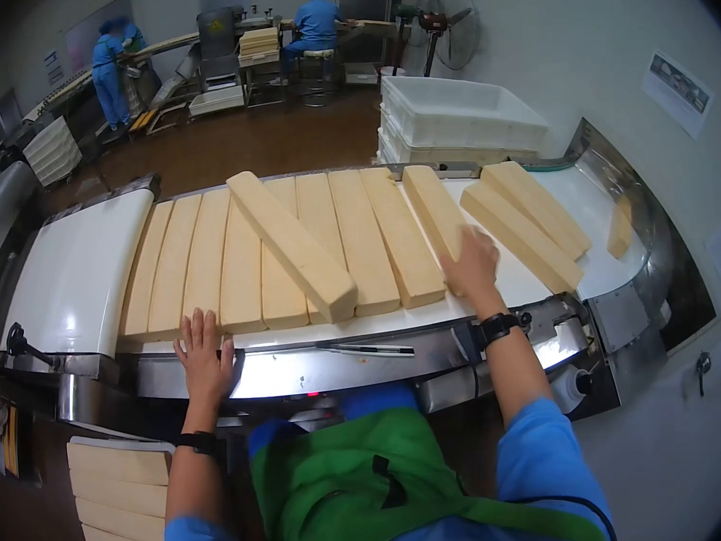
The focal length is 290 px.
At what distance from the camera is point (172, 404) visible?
0.547m

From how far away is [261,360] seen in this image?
46.4 centimetres

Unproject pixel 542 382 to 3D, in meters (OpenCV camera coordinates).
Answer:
(0.259, 0.156, 0.331)

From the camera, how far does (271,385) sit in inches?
17.38

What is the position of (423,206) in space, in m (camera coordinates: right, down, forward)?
(0.143, -0.146, 0.642)

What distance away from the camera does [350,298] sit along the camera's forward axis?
0.425 meters

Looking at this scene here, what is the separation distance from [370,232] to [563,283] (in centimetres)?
45.2

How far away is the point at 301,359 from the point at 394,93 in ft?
3.258

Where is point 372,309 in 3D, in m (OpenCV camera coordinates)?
(0.021, 0.067, 0.504)

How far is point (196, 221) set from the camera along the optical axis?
0.576 metres

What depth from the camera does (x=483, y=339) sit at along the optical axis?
0.416 m

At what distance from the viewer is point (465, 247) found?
1.652 ft

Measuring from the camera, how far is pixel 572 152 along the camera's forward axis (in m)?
1.019

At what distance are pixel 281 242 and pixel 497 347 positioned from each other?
365mm

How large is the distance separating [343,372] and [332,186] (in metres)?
0.409

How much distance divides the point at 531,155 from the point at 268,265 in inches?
51.56

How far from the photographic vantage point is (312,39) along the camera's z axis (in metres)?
2.348

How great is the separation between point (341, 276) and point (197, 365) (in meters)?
0.278
